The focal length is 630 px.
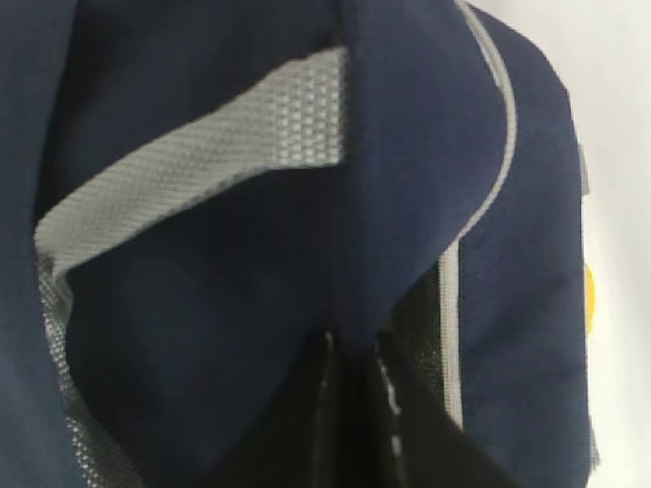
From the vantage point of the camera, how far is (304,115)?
0.095m

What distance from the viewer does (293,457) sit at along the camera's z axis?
78mm

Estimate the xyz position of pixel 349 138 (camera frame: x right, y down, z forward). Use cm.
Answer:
(0.4, -1.6, 9.7)

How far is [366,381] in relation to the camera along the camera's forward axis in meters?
0.098

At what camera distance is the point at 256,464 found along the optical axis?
7.7cm

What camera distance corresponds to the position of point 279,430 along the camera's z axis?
8.5 centimetres

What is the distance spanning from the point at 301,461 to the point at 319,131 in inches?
1.83

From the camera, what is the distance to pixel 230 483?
73mm

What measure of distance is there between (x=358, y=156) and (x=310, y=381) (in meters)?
0.035

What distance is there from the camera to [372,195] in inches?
3.91

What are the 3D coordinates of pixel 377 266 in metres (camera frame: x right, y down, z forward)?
(0.008, 0.004, 0.102)

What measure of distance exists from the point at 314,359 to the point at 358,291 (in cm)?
1.3

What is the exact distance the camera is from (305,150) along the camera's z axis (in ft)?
0.316

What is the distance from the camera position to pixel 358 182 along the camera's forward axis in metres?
0.098

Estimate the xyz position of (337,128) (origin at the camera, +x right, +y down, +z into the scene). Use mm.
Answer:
(2, -18, 95)
